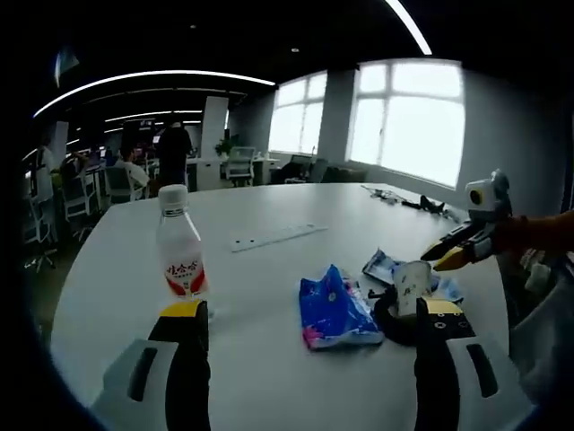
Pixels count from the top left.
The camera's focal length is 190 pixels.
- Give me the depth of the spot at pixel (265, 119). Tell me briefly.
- Depth: 14.1 feet.
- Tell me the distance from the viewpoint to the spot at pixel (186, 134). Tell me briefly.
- It's roughly 6.1 feet from the lens.
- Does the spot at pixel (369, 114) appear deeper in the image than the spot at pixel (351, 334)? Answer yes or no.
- Yes
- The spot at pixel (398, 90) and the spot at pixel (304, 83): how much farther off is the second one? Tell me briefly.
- Estimated 4.2 feet.
